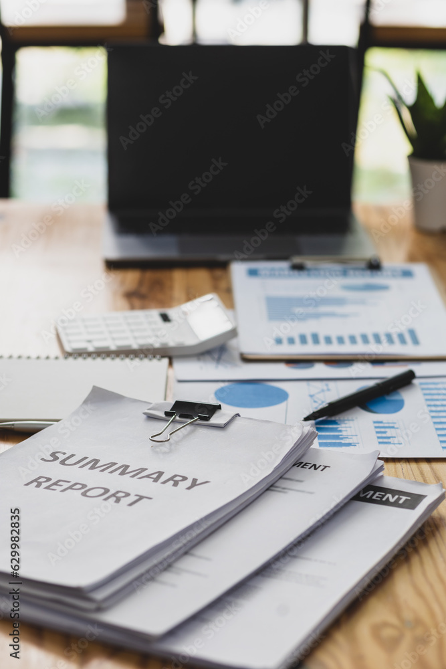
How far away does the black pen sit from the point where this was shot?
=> 36.4 in
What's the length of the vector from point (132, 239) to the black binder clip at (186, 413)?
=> 18.1 in
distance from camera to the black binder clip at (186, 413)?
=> 32.9 in
